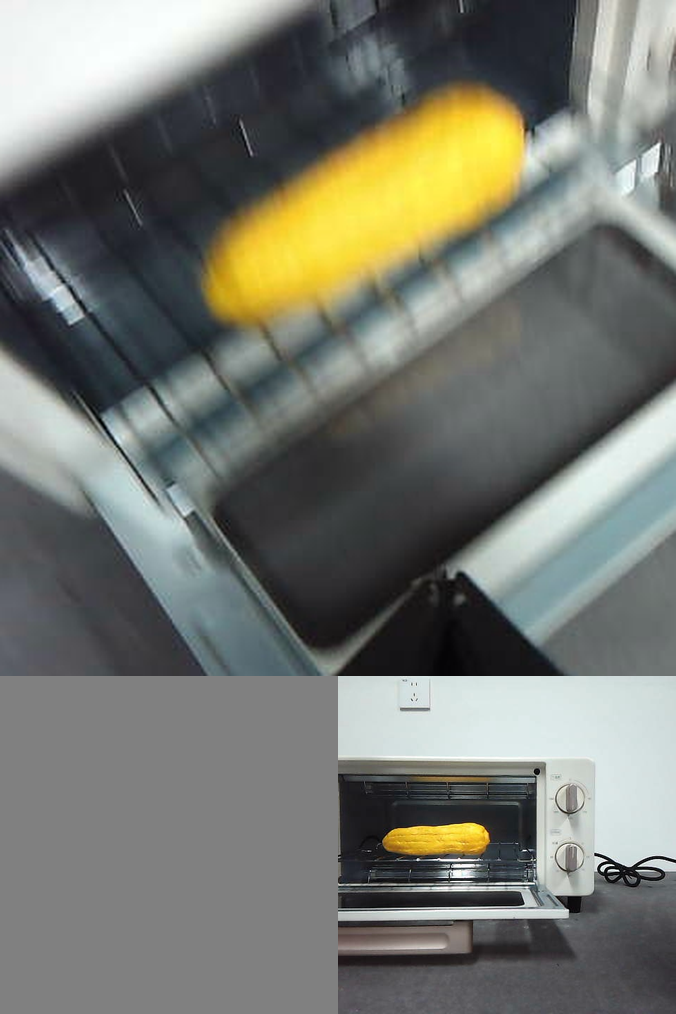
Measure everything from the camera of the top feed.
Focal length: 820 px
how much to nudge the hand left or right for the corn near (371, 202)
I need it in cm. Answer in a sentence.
It's 2.9 cm to the left.
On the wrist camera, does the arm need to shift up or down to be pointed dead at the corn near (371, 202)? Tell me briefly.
Should be up.
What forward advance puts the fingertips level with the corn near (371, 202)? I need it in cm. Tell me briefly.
Something like 20.3 cm.
